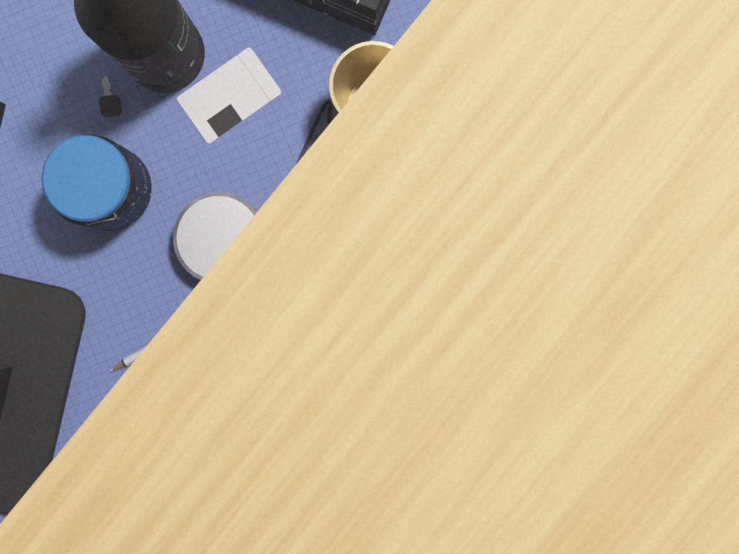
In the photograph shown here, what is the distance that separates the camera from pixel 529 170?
1.269ft

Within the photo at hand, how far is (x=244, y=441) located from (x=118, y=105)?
2.431 ft

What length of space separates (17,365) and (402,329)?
0.755 m

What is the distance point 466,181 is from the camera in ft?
1.269

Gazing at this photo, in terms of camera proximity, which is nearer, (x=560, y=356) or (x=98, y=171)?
(x=560, y=356)

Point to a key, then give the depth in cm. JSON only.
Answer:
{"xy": [109, 101], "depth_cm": 106.6}

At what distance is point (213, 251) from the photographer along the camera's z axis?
103.2 cm

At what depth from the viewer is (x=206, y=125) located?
3.503ft

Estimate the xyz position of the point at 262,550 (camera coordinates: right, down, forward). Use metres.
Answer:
(-0.037, 0.094, 0.385)

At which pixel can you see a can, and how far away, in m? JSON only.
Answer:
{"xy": [208, 229], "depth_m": 1.032}

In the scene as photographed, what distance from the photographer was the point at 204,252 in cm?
103.2

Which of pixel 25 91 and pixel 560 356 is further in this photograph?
pixel 25 91

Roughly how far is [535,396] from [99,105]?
776mm

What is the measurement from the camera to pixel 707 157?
0.387 meters

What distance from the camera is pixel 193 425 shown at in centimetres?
38.5

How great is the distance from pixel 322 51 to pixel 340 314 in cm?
72.1

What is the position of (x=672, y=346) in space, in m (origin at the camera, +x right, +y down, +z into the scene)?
(0.104, 0.024, 0.386)

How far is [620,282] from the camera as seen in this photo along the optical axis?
0.386 m

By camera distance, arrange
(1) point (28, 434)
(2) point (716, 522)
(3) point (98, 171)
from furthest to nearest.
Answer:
1. (1) point (28, 434)
2. (3) point (98, 171)
3. (2) point (716, 522)
